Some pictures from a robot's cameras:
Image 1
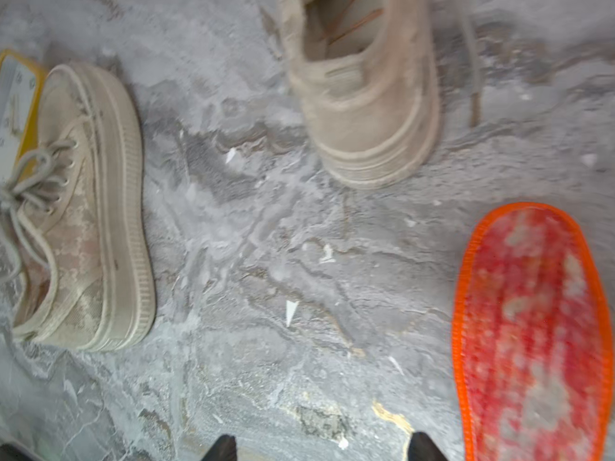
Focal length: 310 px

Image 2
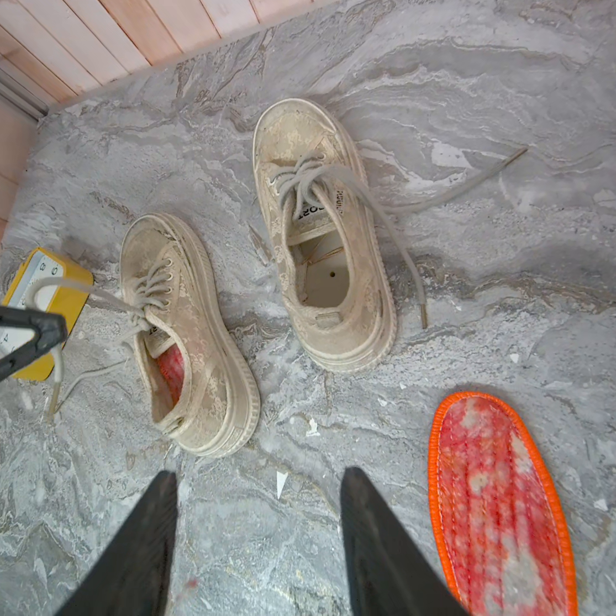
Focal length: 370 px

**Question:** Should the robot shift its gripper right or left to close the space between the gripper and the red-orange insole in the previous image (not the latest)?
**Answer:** right

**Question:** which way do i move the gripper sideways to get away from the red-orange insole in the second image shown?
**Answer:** left

